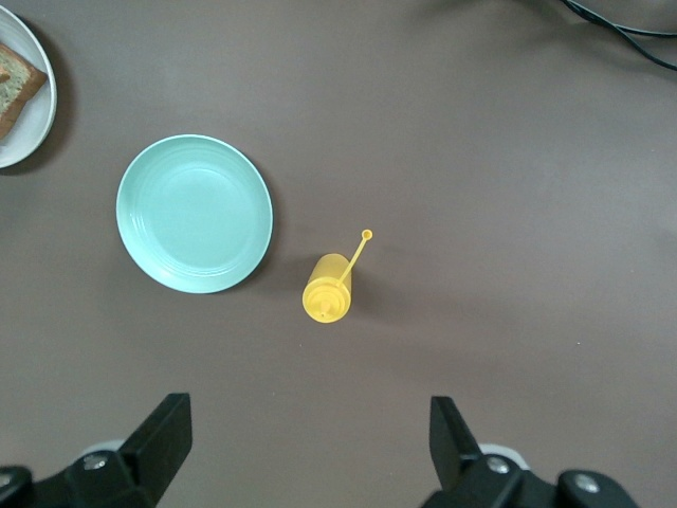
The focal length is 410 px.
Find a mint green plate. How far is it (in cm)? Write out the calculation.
Location: (194, 200)
Edges: (194, 134), (194, 292)
Span in pixels = 292 − 134 = 158 px
Real span ≈ 19.9 cm
Distance = focal length × real span / span in pixels = 410 × 19.9 / 158 = 51.6 cm
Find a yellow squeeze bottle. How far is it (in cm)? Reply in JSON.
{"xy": [330, 283], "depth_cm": 40.8}
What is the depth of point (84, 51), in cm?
50.5
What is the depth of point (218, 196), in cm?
52.6
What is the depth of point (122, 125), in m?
0.52
